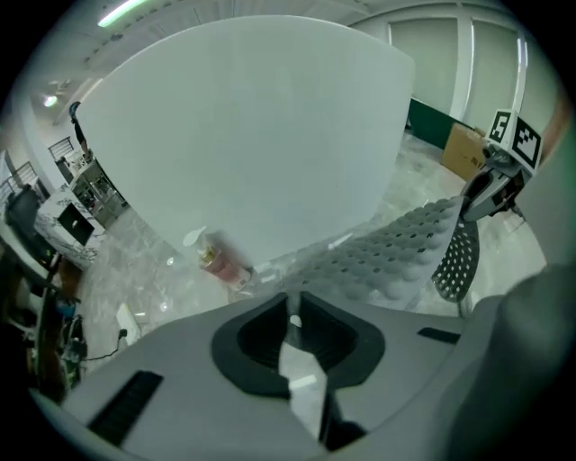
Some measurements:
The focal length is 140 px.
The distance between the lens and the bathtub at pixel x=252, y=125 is 0.18 metres.
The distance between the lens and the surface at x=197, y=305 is 0.38 metres.
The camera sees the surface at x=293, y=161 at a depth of 0.25 metres.
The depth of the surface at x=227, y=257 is 0.33 metres.
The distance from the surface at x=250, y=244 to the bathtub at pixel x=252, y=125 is 0.29 metres.
